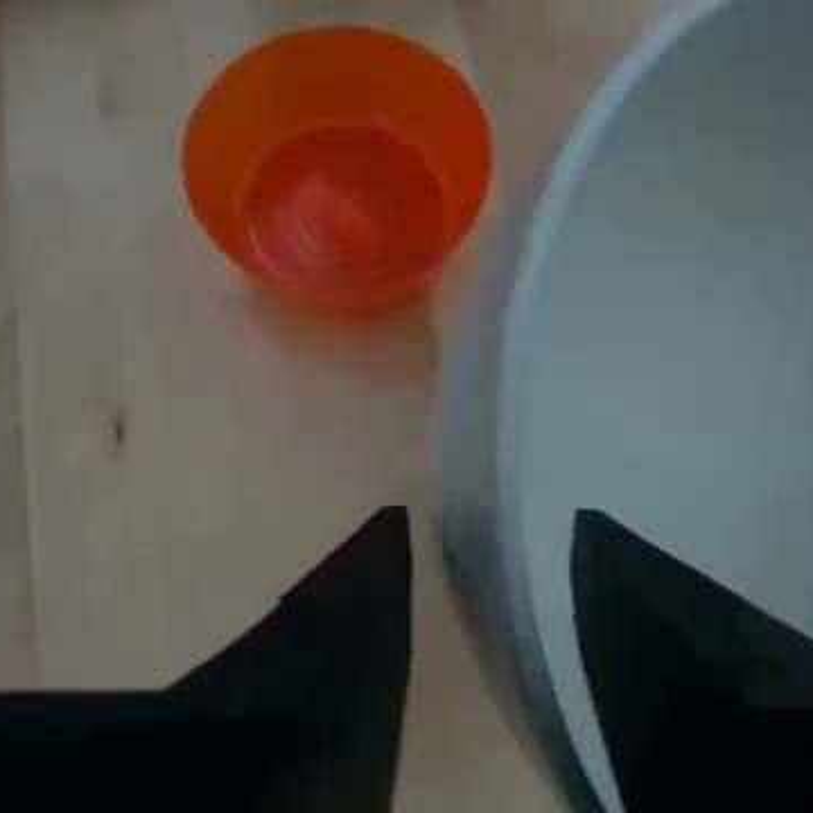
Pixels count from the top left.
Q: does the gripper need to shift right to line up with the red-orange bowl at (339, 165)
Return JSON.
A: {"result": false}
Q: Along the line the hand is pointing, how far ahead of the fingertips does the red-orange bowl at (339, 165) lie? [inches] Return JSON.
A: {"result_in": 9.9}
